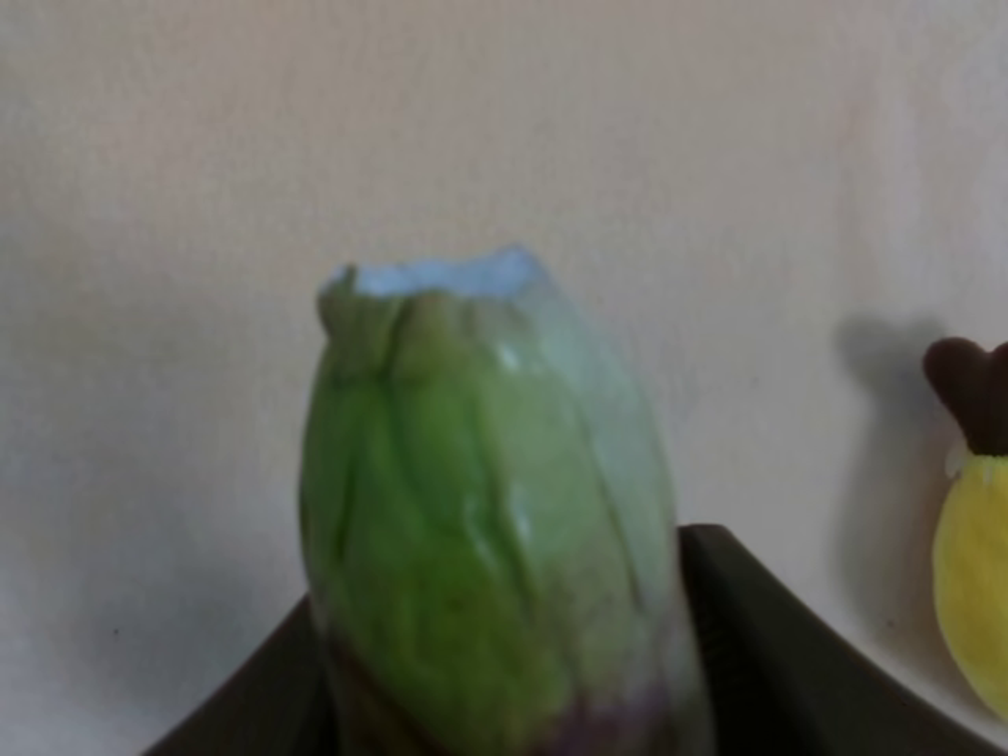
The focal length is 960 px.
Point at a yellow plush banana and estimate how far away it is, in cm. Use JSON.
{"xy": [967, 377], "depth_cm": 21.5}
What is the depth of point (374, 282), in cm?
22.4
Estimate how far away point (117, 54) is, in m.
0.214
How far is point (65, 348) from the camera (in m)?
0.222
